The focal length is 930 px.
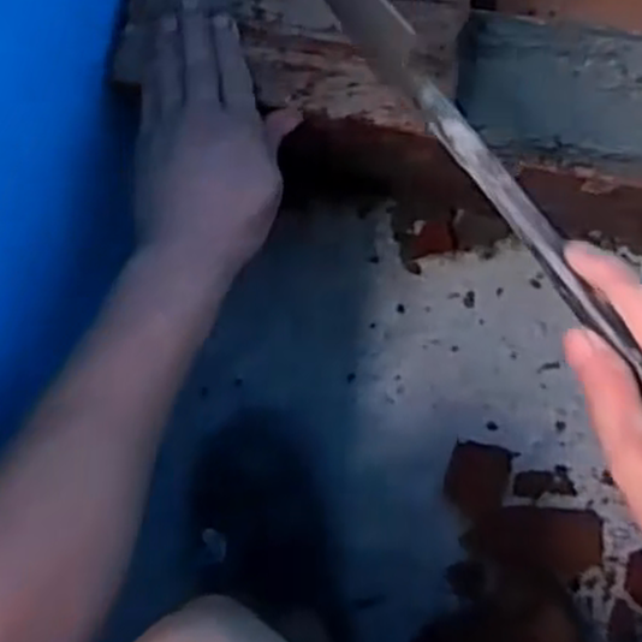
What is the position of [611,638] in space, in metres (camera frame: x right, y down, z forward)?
(0.228, 0.249, 0.770)

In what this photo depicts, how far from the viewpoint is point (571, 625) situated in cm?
75.7

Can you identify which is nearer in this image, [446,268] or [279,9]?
[279,9]

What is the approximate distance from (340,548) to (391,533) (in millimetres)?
44

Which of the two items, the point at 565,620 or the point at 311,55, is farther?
the point at 565,620

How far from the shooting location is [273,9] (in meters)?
0.562

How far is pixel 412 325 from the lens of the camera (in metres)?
0.797

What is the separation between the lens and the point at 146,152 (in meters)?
0.524

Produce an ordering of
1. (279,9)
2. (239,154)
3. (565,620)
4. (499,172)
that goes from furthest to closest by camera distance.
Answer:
1. (565,620)
2. (279,9)
3. (239,154)
4. (499,172)

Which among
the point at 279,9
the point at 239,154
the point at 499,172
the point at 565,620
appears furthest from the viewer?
the point at 565,620

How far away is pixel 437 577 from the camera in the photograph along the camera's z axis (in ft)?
2.551

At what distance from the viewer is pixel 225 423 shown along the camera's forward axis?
2.618ft

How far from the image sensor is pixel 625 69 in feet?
1.946

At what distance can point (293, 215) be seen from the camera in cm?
79.1

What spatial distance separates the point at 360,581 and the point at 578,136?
40.2 cm

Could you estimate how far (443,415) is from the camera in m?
0.791

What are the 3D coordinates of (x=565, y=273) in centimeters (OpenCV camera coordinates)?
(11.0, -2.2, 42.6)

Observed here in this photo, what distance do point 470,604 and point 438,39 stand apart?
453 mm

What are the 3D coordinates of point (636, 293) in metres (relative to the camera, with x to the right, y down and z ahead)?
(0.131, -0.012, 0.394)

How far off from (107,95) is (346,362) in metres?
0.333

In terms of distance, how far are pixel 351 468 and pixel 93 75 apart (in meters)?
0.399

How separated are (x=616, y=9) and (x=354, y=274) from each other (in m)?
0.292

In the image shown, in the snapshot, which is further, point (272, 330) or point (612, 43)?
point (272, 330)
